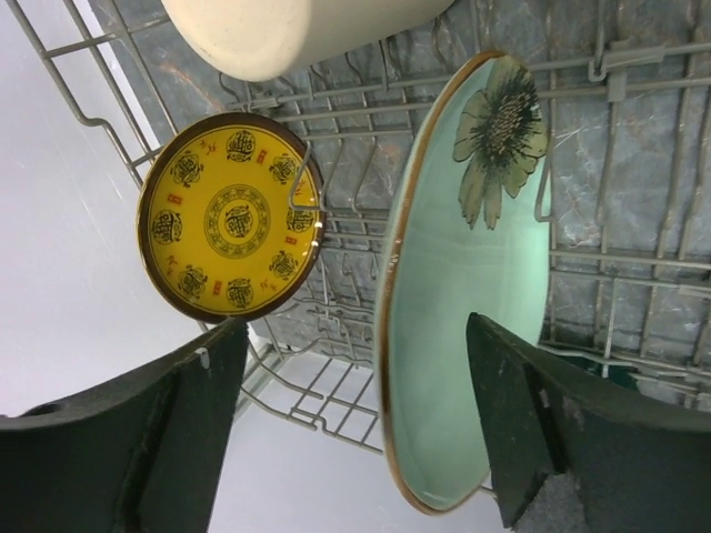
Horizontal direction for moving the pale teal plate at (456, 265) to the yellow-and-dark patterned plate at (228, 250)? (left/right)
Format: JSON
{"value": "left"}
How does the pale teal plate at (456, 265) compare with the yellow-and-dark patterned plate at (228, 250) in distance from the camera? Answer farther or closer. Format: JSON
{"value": "closer"}
